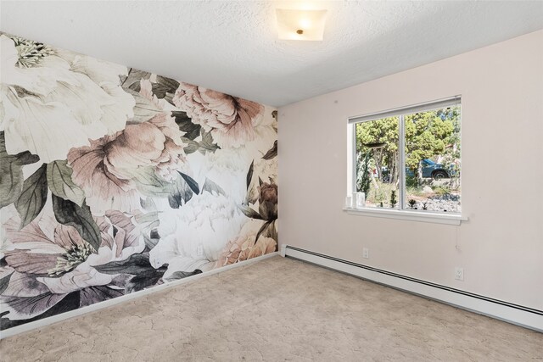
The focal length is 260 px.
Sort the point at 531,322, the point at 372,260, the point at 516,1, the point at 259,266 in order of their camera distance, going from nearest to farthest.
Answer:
1. the point at 516,1
2. the point at 531,322
3. the point at 372,260
4. the point at 259,266

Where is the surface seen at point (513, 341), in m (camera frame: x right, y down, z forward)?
(1.83, 1.21, 1.96)

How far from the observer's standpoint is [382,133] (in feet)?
10.5

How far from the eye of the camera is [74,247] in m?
2.37

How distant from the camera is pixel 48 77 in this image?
7.42 feet

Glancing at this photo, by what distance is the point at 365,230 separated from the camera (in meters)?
3.18

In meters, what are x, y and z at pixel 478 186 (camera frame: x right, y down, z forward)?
(1.89, 0.05, 2.37)

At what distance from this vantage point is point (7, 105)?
6.84 ft

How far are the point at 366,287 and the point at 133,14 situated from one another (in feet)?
11.0

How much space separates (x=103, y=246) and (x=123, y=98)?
4.93ft

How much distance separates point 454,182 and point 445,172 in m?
0.13

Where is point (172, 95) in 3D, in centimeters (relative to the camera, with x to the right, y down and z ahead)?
(-117, -102, 308)

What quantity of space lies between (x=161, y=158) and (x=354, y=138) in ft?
7.91

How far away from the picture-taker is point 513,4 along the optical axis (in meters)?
1.75

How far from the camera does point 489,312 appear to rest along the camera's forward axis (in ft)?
7.50

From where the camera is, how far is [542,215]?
6.77 feet

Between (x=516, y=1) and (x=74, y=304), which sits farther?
(x=74, y=304)

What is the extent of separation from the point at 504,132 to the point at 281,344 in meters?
2.56

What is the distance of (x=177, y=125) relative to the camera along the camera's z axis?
10.2 ft

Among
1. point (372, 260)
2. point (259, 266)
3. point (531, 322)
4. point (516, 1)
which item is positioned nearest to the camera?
point (516, 1)

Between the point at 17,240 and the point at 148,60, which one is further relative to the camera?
the point at 148,60

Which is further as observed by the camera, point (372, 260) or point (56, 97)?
point (372, 260)

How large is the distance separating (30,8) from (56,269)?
2046mm
